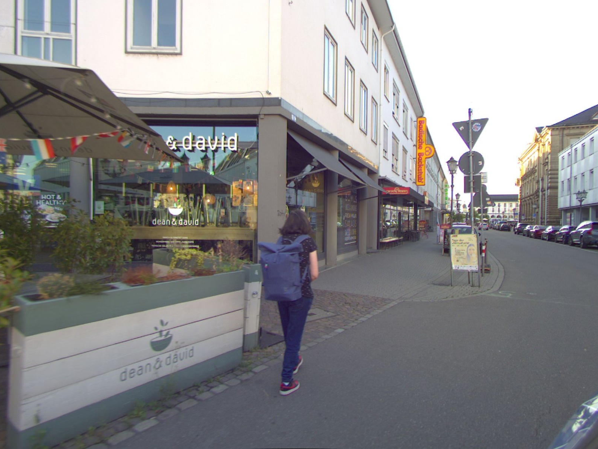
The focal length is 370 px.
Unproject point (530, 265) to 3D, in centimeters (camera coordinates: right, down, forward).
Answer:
(817, 139, 1318)

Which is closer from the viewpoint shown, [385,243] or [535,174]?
[385,243]

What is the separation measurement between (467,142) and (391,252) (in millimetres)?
8773

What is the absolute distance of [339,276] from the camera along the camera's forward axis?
999 centimetres

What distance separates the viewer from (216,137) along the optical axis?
8.77 metres

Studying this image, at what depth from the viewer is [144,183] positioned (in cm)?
1393

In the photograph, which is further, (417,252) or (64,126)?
(417,252)

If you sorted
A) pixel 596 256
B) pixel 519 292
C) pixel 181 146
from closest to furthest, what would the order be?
pixel 519 292
pixel 181 146
pixel 596 256

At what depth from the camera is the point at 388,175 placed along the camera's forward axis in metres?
19.2

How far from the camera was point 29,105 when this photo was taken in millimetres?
5366

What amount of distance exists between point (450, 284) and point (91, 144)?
27.4 feet

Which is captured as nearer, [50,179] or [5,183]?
[50,179]

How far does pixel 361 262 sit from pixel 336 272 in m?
2.90

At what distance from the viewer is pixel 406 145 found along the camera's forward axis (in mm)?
27704

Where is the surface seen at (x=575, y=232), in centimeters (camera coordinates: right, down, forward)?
(1977, 57, 2673)

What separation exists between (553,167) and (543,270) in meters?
61.8

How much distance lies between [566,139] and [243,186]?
222 feet

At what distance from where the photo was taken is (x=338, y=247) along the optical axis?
14.1 m

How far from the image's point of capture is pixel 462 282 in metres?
9.55

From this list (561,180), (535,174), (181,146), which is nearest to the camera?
(181,146)

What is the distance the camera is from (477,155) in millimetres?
9162

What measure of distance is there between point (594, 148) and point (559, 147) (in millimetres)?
22104

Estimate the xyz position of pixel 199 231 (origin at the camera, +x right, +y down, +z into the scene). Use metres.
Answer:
(-3.25, 0.21, 12.12)
